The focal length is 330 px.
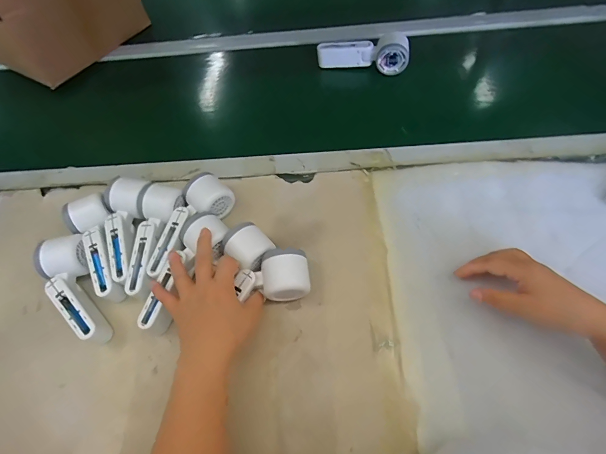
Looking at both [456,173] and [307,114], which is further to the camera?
[307,114]

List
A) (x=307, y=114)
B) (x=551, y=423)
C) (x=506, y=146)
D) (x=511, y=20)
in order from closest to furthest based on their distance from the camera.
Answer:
(x=551, y=423) < (x=506, y=146) < (x=511, y=20) < (x=307, y=114)

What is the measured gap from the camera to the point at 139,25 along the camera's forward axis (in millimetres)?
769

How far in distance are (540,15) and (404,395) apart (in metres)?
0.793

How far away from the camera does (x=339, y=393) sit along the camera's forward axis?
1.268ft

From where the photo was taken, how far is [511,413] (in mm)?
348

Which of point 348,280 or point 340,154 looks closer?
point 348,280

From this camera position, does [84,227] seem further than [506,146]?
No

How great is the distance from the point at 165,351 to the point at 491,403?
38.2cm

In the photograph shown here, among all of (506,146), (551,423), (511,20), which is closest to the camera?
(551,423)

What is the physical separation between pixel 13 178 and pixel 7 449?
0.413 m

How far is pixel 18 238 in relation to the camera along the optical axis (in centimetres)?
50.6

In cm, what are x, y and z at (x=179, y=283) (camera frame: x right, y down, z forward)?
(-14.8, 6.8, 40.2)

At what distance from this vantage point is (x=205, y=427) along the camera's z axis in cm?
32.0

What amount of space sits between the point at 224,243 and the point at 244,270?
2.03 inches

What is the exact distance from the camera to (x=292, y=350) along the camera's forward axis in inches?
16.08

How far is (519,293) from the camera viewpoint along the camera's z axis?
357 mm

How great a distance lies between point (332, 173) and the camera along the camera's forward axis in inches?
20.84

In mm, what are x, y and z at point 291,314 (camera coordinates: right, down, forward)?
(-14, 112, 427)

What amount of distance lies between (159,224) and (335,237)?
252mm

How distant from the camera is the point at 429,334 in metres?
0.404

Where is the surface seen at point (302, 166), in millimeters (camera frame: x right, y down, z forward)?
(-1, -99, 543)

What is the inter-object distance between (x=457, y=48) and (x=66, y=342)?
3.043 feet
